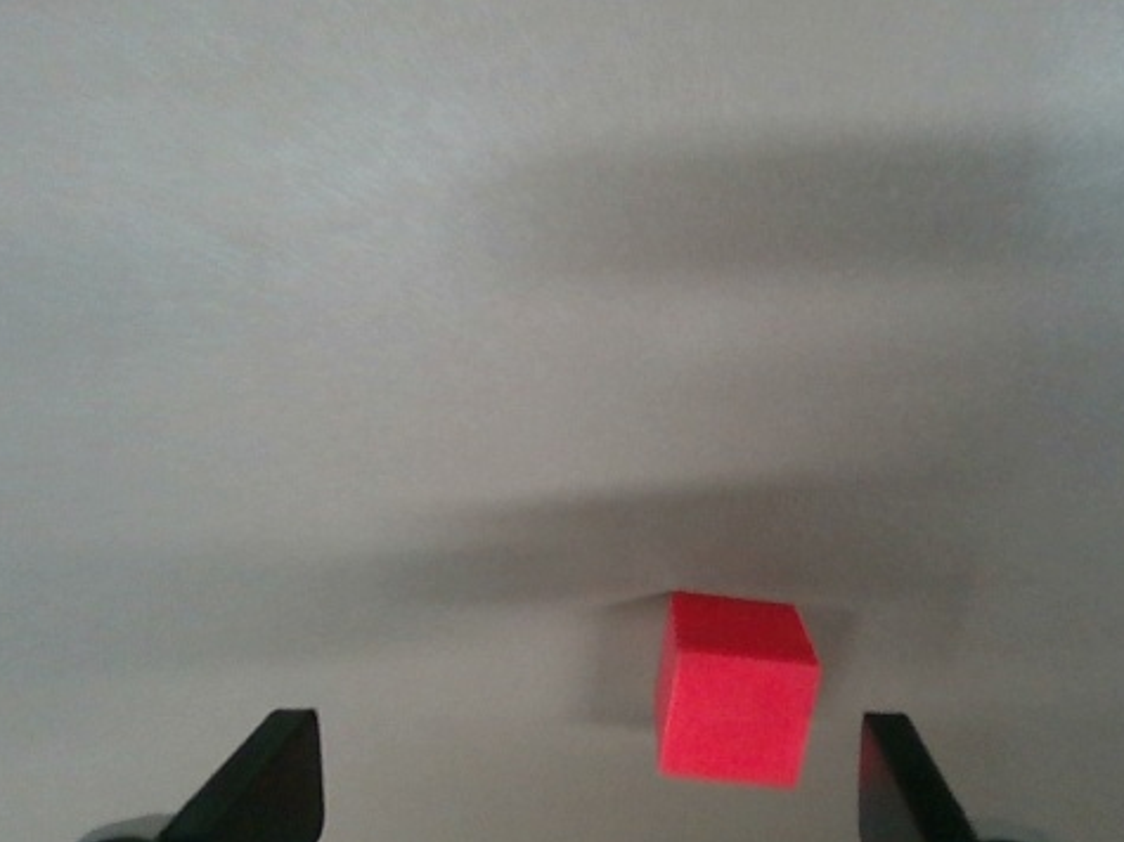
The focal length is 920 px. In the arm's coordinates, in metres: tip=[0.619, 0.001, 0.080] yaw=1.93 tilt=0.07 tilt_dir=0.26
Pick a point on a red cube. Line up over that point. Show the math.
Red cube: pixel (734, 696)
Spot straight below the gripper: (614, 609)
Error right in the picture ≈ 0.029 m
Error up in the picture ≈ -0.010 m
Picture right, in the arm's axes = (cos(yaw), sin(yaw)) = (cos(1.93), sin(1.93)) = (-0.352, 0.936)
Picture up, in the arm's axes = (-sin(yaw), cos(yaw)) = (-0.936, -0.352)
Move = error right × picture right + error up × picture up = 0.029 × (-0.352, 0.936) + (-0.010) × (-0.936, -0.352) = (-0.001, 0.031) m
Target = tip + move = (0.619, 0.001) + (-0.001, 0.031) = (0.618, 0.032) m
Length of the move = √((-0.001)² + 0.031²) = 0.031 m
Lined up before moving (within 0.02 m)? 0.031 ≥ 0.02, so no
